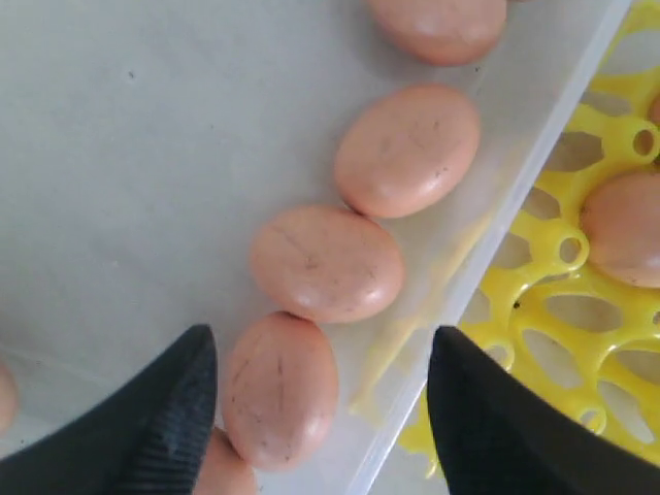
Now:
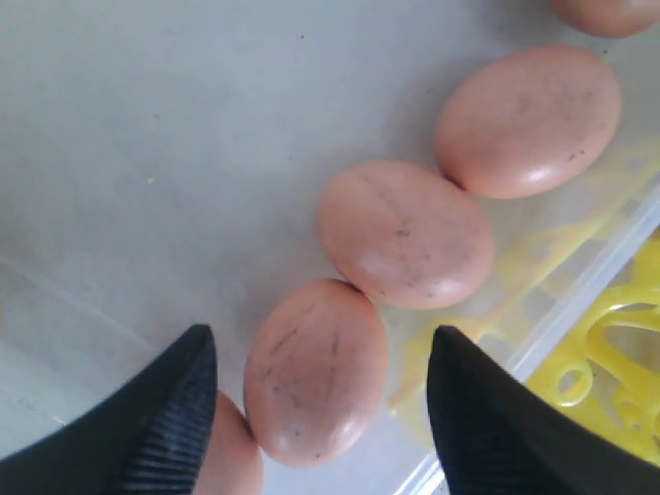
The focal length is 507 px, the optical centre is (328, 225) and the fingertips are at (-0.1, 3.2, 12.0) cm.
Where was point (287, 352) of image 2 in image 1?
[244, 380]
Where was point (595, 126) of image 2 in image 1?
[450, 146]
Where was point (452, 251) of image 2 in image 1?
[356, 271]
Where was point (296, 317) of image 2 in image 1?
[247, 350]
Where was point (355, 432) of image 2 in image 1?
[319, 434]
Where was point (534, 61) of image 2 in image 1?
[391, 107]
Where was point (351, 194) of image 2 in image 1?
[267, 243]
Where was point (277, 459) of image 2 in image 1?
[256, 466]
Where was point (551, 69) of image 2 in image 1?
[403, 110]
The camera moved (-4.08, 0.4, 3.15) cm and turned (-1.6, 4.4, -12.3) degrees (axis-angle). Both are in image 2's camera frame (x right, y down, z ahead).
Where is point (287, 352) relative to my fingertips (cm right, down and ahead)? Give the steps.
Match in image 1: (244, 380)
Lens distortion: small
Without the rotation = (244, 380) rotated by (1.6, -4.4, 12.3) degrees = (174, 342)
Disparity in x = 174 - 287 = -113 px
Pixels from centre = 174 - 328 = -154 px
Depth = (focal length * move right - pixels from centre * move ahead) / disparity = (507 * (-4.08) - (-154) * 3.15) / (-113) = (-2068.56 - (-485.1)) / (-113) = -1583.46 / (-113) = 14.0 cm
Right of the camera = (x - centre x) * depth / focal length = (287 - 328) * 14.0 / 507 = -1.1 cm
Down from the camera = (y - centre y) * depth / focal length = (352 - 225) * 14.0 / 507 = 3.5 cm
Offset = (right, down, depth) - fingertips = (-1.1, 3.5, 14.0) - (-0.1, 3.2, 12.0) = (-1.0, 0.3, 2.0) cm
Would closing now pinch that exact spot? no
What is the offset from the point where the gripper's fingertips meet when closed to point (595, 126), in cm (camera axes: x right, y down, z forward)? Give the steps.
Match in image 1: (450, 146)
Lens distortion: small
Without the rotation = (450, 146) rotated by (1.6, -4.4, 12.3) degrees = (425, 156)
Disparity in x = 425 - 595 = -170 px
Pixels from centre = 425 - 328 = 97 px
Depth = (focal length * move right - pixels from centre * move ahead) / disparity = (507 * (-4.08) - 97 * 3.15) / (-170) = (-2068.56 - 305.55) / (-170) = -2374.11 / (-170) = 14.0 cm
Right of the camera = (x - centre x) * depth / focal length = (595 - 328) * 14.0 / 507 = 7.4 cm
Down from the camera = (y - centre y) * depth / focal length = (126 - 225) * 14.0 / 507 = -2.7 cm
Offset = (right, down, depth) - fingertips = (7.4, -2.7, 14.0) - (-0.1, 3.2, 12.0) = (7.5, -5.9, 2.0) cm
Would closing now pinch that exact spot? no
